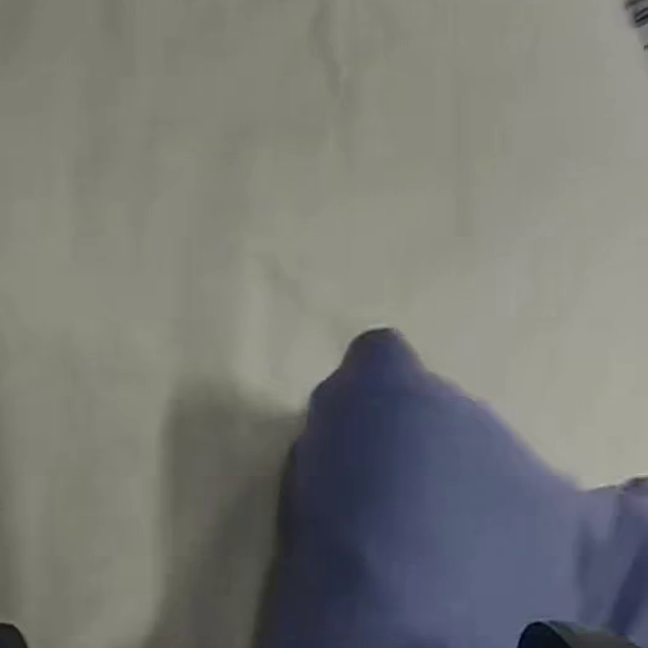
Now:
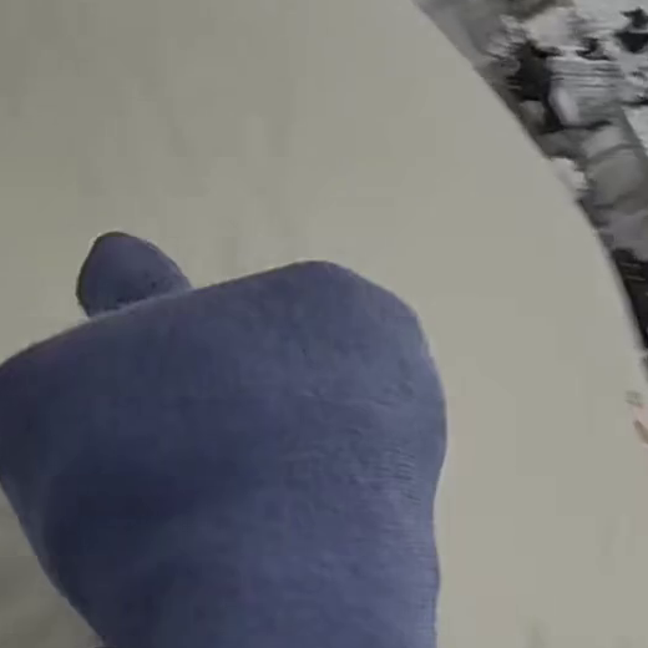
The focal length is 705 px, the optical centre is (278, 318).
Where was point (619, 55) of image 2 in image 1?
out of view
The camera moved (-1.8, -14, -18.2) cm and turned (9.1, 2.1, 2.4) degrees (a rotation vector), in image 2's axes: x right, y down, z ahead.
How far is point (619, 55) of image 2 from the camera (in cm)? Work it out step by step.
In image 1: out of view, so can't triangulate
Depth by eye ≈ 457.2 cm
